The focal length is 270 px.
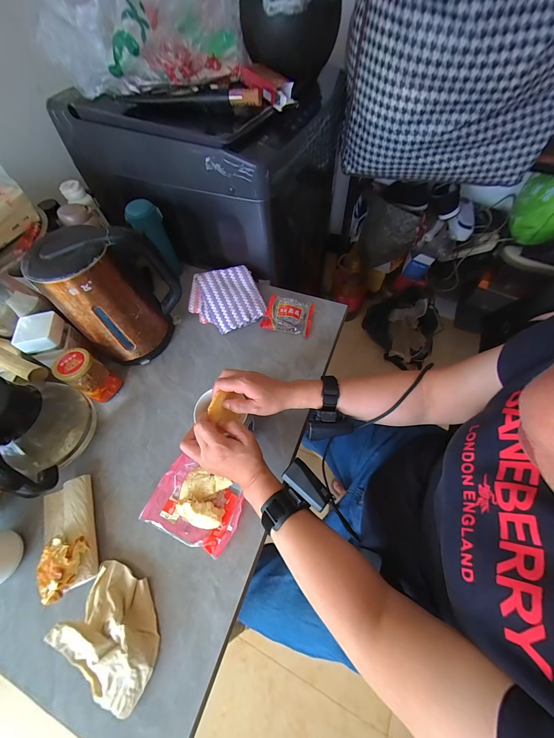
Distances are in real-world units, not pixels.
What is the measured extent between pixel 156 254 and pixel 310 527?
496 millimetres

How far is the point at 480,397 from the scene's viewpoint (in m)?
0.314

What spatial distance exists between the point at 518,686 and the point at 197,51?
0.897m

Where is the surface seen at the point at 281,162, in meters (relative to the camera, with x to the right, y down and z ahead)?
(0.011, -0.553, 0.719)

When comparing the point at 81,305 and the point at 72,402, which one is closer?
the point at 81,305

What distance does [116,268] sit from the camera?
1.470 feet

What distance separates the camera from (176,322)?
0.618m

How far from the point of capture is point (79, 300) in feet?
1.392

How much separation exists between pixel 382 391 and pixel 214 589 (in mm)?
383

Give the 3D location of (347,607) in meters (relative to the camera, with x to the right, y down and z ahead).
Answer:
(0.071, 0.238, 0.269)

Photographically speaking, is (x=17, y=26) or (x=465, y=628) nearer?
(x=465, y=628)

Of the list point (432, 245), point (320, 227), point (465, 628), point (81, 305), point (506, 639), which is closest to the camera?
point (506, 639)

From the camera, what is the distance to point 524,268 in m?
1.009

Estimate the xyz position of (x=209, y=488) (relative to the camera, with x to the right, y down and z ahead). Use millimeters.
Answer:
(-112, 197, 443)

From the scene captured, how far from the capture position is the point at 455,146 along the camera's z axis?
65.6 cm

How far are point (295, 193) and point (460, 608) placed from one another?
3.566 ft

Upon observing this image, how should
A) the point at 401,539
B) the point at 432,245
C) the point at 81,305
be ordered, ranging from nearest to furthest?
the point at 401,539, the point at 81,305, the point at 432,245

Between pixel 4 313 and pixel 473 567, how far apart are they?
75.9 cm

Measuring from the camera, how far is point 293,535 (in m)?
0.332

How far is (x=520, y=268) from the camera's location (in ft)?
3.342

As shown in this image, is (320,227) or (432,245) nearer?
(432,245)

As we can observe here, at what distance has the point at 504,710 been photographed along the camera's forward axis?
0.161m

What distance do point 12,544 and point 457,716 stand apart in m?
0.569
